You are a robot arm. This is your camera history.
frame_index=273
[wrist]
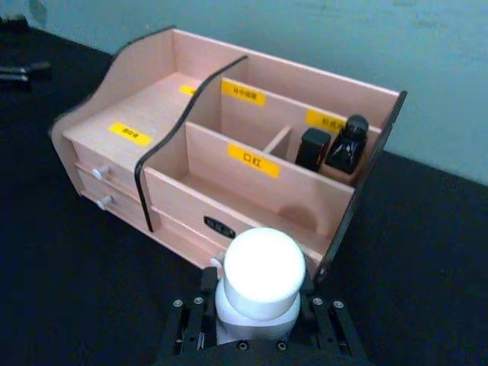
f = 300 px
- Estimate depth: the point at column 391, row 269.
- 296 millimeters
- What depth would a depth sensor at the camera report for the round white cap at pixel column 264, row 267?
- 120 millimeters
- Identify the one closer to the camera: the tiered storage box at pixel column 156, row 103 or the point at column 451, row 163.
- the tiered storage box at pixel column 156, row 103
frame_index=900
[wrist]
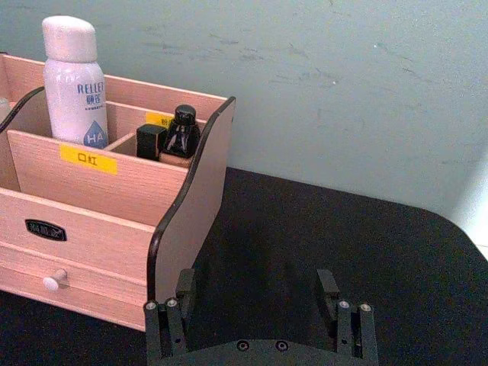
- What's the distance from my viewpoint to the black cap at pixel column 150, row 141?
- 242 millimeters
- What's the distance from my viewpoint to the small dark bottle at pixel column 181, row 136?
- 241 millimeters
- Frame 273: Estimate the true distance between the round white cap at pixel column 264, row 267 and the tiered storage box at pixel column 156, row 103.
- 273 millimeters
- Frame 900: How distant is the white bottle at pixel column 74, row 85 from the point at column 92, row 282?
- 152 millimeters
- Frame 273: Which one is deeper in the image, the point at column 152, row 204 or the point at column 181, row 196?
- the point at column 152, row 204
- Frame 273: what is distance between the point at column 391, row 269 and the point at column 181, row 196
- 218 millimeters
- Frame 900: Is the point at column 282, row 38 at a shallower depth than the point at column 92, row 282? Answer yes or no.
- no
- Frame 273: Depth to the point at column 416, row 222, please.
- 341 millimeters
